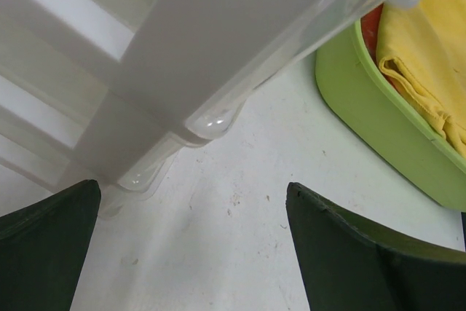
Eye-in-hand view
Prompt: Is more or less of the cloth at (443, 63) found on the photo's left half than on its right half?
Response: less

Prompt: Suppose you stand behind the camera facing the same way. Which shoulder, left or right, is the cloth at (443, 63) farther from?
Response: left

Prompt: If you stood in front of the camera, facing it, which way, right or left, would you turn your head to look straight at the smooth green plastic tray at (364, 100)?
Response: left

